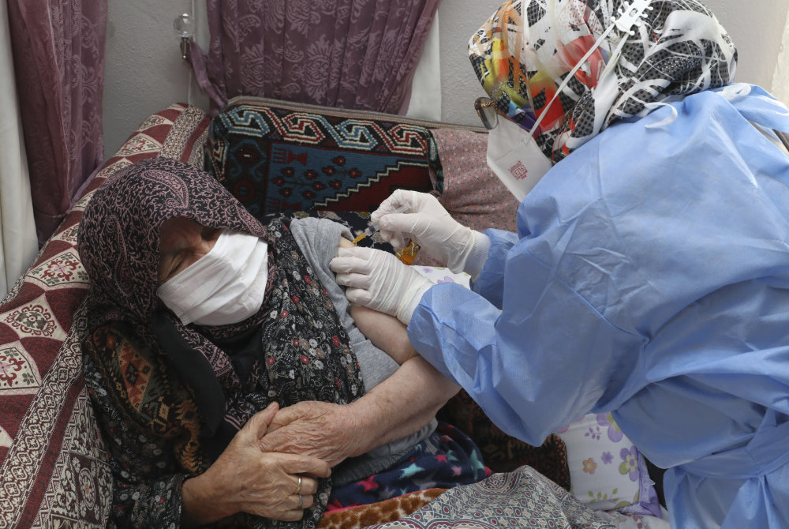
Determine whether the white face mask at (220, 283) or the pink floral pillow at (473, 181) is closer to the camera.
the white face mask

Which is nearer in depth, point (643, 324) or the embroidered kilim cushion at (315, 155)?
point (643, 324)

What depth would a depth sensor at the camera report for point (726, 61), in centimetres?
106.2 cm

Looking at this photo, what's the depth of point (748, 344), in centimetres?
99.5 cm

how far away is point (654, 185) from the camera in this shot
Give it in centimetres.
101.0 cm

